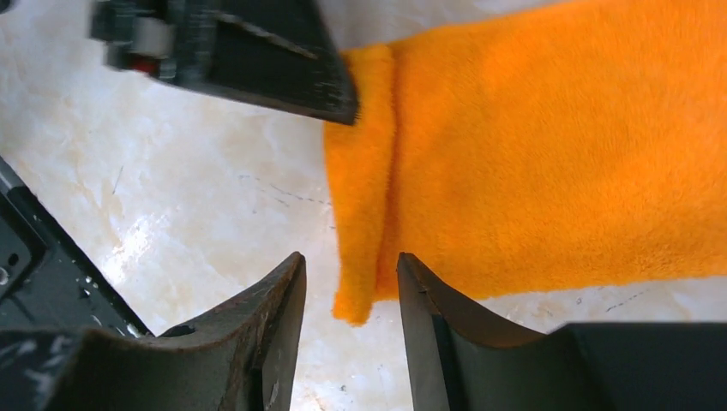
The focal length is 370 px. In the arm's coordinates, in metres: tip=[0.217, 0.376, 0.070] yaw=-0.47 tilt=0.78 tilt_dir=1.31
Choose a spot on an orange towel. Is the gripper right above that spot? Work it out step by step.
Orange towel: pixel (525, 164)
Going straight down, the gripper lands at: (366, 244)
Gap right in the image ≈ 0.070 m
Gap up in the image ≈ 0.038 m
Image right, in the arm's axes = (cos(yaw), sin(yaw)) = (cos(-0.47), sin(-0.47)) = (0.892, -0.453)
Image up, in the arm's axes = (-sin(yaw), cos(yaw)) = (0.453, 0.892)
Move = gap right × image right + gap up × image up = 0.070 × (0.892, -0.453) + 0.038 × (0.453, 0.892) = (0.080, 0.002) m
Target = tip + move = (0.217, 0.376) + (0.080, 0.002) = (0.297, 0.378) m
Length of the move = √(0.080² + 0.002²) = 0.080 m
Lined up (within 0.02 m)? 0.080 ≥ 0.02, so no
